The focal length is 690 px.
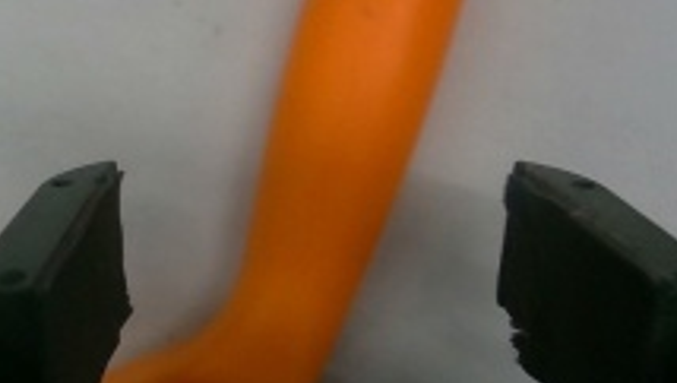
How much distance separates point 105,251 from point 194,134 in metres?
0.040

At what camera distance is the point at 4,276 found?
2.62 inches

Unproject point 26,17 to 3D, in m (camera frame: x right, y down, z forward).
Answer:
(-0.057, -0.032, 0.118)

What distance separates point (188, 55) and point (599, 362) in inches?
3.20

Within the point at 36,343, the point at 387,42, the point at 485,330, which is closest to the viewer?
the point at 36,343

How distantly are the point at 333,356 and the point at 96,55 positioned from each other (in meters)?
0.070

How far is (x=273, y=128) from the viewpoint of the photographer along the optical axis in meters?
0.114

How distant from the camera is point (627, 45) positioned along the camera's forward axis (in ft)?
0.417

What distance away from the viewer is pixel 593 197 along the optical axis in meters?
0.089

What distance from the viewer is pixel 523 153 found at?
5.00 inches

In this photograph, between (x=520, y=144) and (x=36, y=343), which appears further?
(x=520, y=144)

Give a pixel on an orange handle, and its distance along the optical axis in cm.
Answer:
(359, 112), 10.9 cm

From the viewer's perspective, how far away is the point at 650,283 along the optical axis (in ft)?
0.237

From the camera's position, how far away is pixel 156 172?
0.122m

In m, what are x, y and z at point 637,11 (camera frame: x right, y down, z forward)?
(0.052, -0.032, 0.127)

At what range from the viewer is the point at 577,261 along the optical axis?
0.275 feet

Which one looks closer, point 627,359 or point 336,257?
point 627,359
